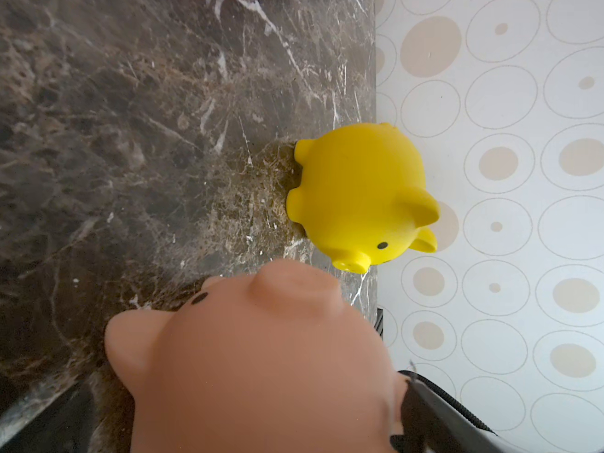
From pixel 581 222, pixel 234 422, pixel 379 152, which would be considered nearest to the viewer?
pixel 234 422

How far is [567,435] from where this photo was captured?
0.68m

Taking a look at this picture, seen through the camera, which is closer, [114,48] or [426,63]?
[114,48]

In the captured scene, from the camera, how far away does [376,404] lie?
0.09m

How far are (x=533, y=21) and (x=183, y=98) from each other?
0.71 metres

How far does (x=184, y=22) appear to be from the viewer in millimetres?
152

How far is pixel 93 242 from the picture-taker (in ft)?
0.35

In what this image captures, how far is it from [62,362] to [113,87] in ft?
0.33

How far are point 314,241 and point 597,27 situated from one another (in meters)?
0.65

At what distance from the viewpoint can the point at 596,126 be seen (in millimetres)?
613

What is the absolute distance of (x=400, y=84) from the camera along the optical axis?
2.308 ft

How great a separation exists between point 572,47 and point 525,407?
617mm

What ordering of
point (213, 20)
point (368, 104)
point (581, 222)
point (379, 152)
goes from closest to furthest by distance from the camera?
point (213, 20), point (379, 152), point (368, 104), point (581, 222)

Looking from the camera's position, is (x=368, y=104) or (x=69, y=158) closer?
(x=69, y=158)

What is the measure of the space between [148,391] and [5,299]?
2.04 inches

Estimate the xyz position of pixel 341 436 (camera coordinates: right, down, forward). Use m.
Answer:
(0.009, 0.050, 0.083)

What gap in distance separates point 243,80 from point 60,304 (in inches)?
6.54

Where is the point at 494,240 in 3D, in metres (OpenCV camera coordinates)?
(0.362, 0.025, 0.680)

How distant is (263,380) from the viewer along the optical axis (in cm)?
8.4

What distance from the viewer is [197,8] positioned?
0.16m

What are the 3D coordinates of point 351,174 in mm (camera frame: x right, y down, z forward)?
(34, -37, 243)

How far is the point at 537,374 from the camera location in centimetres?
68.3

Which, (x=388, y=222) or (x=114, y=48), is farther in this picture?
(x=388, y=222)
